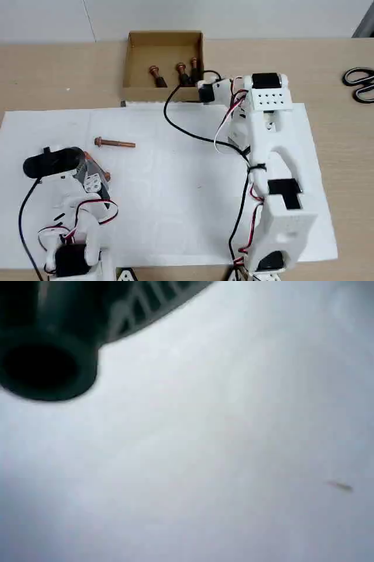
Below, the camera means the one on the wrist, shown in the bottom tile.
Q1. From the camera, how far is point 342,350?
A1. 16 centimeters

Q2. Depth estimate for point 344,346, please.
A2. 16 centimeters

